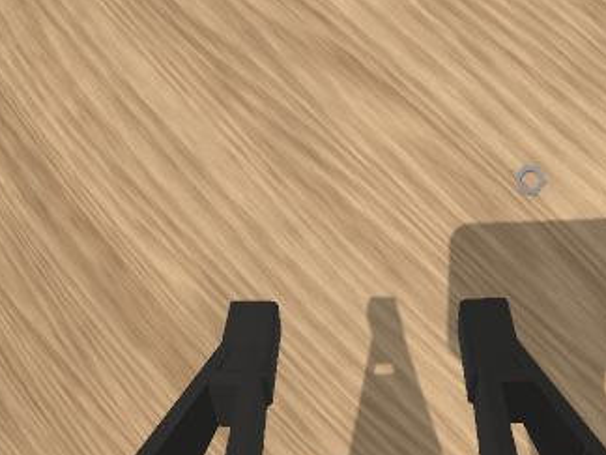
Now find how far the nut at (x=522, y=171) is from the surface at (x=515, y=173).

6 mm

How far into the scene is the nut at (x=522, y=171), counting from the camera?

230 mm

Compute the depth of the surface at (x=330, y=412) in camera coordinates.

264 mm

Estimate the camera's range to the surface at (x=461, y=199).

243 mm

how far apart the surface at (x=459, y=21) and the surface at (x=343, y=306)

116 mm

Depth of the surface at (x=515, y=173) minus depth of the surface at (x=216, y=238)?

-43 mm

